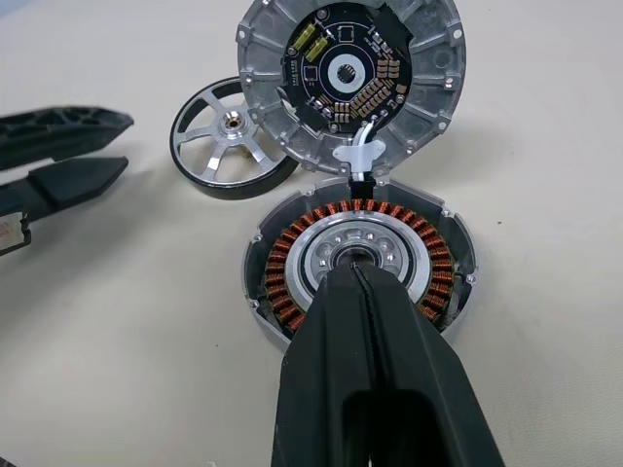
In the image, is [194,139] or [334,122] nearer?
[334,122]

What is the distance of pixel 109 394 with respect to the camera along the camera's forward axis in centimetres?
16.5

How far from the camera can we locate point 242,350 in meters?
0.17

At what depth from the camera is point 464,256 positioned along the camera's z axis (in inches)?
6.40

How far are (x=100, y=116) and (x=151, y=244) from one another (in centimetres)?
7.5

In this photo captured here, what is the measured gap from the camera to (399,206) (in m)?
0.18

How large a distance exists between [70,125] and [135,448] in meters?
0.15

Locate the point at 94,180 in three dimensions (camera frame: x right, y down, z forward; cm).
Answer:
(-12.9, -3.3, 23.3)

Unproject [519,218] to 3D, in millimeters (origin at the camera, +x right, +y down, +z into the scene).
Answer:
(102, -8, 182)

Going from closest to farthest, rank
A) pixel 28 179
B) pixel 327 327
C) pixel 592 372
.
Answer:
pixel 327 327, pixel 592 372, pixel 28 179

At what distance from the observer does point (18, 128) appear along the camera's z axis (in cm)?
17.3

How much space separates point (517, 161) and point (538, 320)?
9.2cm

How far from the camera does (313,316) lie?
2.94 inches

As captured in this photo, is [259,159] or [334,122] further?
[259,159]

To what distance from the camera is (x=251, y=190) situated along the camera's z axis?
22.1 centimetres

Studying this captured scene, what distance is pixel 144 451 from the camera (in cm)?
14.8

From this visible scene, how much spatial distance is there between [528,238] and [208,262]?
0.510 feet

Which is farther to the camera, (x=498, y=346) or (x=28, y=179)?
(x=28, y=179)

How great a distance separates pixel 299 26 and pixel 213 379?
5.83 inches

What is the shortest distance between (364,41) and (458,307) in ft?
0.37

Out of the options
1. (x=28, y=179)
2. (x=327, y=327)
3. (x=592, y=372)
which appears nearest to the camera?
(x=327, y=327)

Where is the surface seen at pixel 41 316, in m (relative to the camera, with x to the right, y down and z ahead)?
(-0.138, 0.043, 0.198)

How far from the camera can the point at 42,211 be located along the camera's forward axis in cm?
20.9
